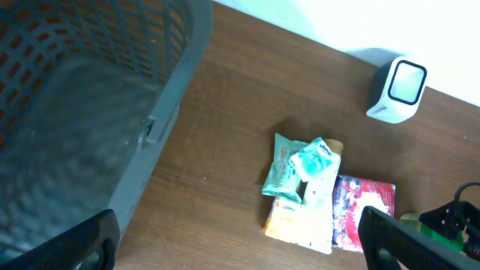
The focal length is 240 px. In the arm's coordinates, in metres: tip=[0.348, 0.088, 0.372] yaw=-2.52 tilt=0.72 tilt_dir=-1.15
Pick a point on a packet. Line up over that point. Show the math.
Packet: at (282, 182)
Spot straight below the gripper: (203, 201)
Offset right in the image ≈ 0.144 m
Offset up in the image ≈ 0.037 m
Image right, in the arm's axes = (cos(yaw), sin(yaw)) = (cos(-2.52), sin(-2.52)) = (-0.813, -0.582)
Image up, in the arm's axes = (-sin(yaw), cos(yaw)) = (0.582, -0.813)
Move = offset right · image right + offset up · image up = 0.144 · (-0.813, -0.582) + 0.037 · (0.582, -0.813) = (-0.096, -0.114) m
New position = tip + move = (0.348, 0.088) + (-0.096, -0.114) = (0.252, -0.026) m
Length of the move = √((-0.096)² + (-0.114)²) = 0.149 m
Lined up before the move (within 0.02 m)? 0.149 ≥ 0.02, so no
